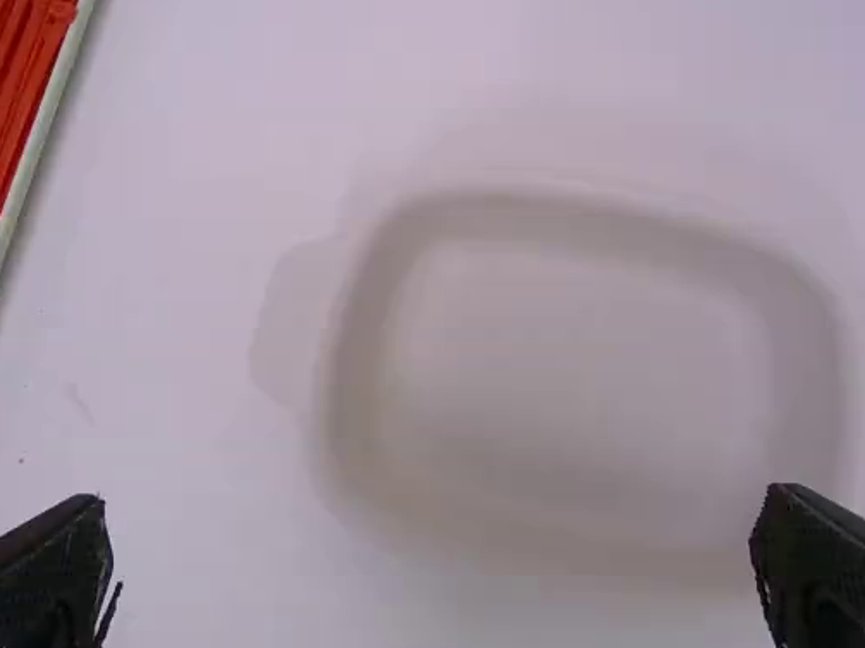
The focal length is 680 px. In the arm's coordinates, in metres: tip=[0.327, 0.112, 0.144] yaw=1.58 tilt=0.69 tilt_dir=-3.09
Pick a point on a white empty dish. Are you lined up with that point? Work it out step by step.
White empty dish: pixel (576, 366)
Where the gripper would land, going straight down: (454, 474)
Gap right in the picture ≈ 0.049 m
Gap up in the picture ≈ 0.042 m
Picture right, in the arm's axes = (cos(yaw), sin(yaw)) = (cos(1.58), sin(1.58)) = (-0.009, 1.000)
Picture up, in the arm's axes = (-sin(yaw), cos(yaw)) = (-1.000, -0.009)
Move = gap right × picture right + gap up × picture up = 0.049 × (-0.009, 1.000) + 0.042 × (-1.000, -0.009) = (-0.042, 0.049) m
Goal = tip + move = (0.327, 0.112) + (-0.042, 0.049) = (0.285, 0.161) m
Distance to move = √((-0.042)² + 0.049²) = 0.065 m
Lined up (within 0.02 m)? 0.065 ≥ 0.02, so no
